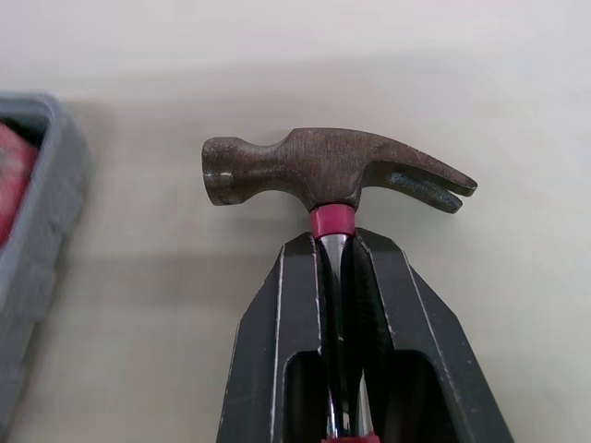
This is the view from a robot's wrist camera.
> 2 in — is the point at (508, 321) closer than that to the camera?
No
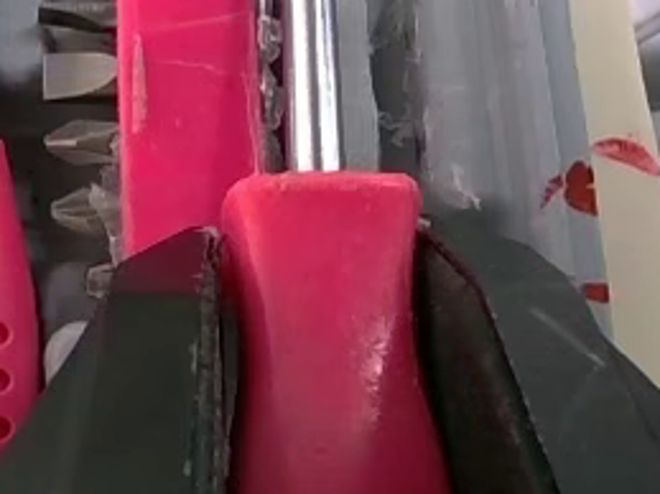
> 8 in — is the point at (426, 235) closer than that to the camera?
Yes
